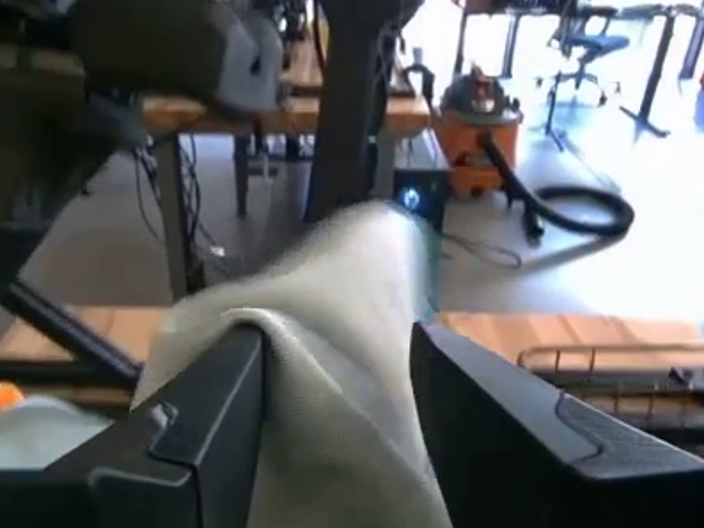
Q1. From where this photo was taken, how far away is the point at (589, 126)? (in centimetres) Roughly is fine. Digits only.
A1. 443

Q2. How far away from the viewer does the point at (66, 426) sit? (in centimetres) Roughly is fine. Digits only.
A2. 42

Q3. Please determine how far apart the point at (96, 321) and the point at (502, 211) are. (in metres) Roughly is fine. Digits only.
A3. 2.66

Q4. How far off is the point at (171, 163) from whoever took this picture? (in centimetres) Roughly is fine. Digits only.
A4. 150

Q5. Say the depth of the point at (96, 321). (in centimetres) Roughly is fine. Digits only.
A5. 63

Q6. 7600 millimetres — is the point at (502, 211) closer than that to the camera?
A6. yep

